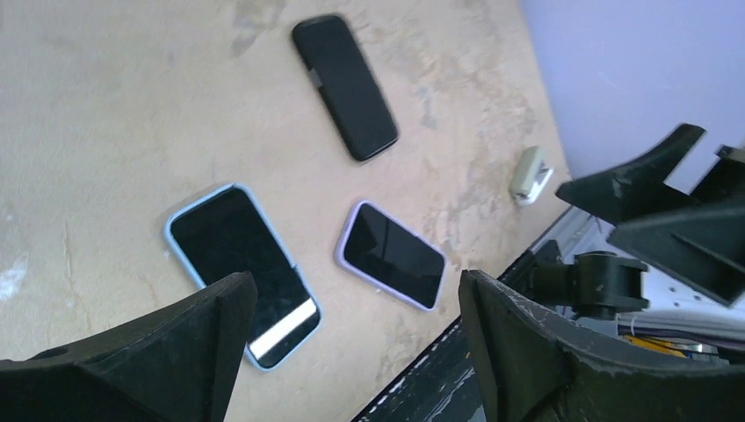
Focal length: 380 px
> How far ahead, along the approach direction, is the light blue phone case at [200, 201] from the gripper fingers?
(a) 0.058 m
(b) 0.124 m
(b) 0.124 m
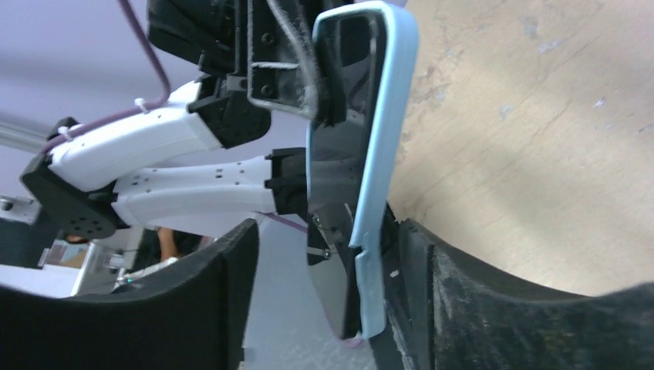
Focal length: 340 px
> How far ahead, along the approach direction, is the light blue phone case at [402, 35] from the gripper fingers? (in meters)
0.024 m
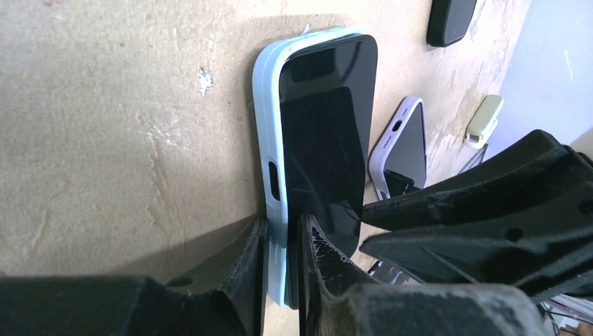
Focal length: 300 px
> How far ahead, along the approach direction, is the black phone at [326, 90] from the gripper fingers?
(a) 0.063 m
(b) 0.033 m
(b) 0.033 m
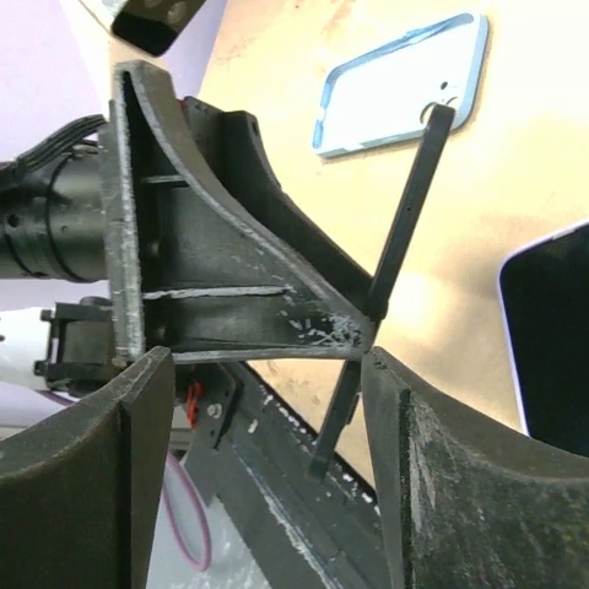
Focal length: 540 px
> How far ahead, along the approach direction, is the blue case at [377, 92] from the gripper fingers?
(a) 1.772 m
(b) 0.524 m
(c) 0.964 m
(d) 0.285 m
(d) 0.285 m
